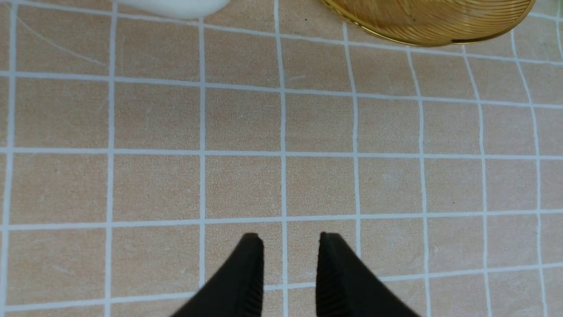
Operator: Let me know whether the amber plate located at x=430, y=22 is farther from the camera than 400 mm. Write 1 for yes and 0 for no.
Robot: 0
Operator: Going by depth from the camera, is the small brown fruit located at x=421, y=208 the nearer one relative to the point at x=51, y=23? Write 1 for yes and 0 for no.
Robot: not visible
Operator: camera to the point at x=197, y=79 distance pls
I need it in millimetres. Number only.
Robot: 240
